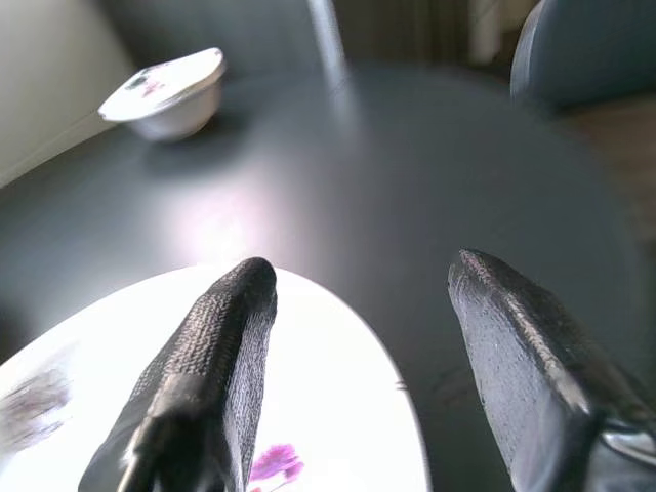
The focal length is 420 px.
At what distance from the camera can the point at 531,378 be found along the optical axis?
0.213ft

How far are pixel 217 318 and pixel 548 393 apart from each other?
0.053m

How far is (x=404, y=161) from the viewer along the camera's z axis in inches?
12.82

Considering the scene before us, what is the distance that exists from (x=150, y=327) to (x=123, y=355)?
0.018m

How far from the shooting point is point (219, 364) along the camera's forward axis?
0.063m

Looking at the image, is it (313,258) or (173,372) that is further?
(313,258)

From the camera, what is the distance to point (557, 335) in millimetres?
65

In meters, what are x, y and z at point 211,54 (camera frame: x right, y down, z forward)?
(-0.136, -0.218, 0.484)

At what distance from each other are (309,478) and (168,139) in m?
0.423

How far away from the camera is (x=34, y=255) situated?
0.385 metres

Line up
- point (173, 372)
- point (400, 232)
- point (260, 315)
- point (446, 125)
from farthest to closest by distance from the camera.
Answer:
1. point (446, 125)
2. point (400, 232)
3. point (260, 315)
4. point (173, 372)

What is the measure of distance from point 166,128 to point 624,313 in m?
0.439

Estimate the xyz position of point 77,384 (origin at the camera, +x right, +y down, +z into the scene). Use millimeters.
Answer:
(-122, 70, 201)

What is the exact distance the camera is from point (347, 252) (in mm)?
265

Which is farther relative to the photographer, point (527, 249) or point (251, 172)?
point (251, 172)

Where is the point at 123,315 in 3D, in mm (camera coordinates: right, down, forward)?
(-103, 37, 208)

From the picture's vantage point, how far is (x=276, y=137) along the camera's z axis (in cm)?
42.7

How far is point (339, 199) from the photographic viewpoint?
31.3 centimetres

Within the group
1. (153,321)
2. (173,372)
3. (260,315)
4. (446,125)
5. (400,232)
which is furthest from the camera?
(446,125)

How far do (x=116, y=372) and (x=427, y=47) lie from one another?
907 millimetres

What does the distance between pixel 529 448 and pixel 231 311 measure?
0.054 metres

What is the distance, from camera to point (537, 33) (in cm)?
53.8

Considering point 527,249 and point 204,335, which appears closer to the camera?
point 204,335
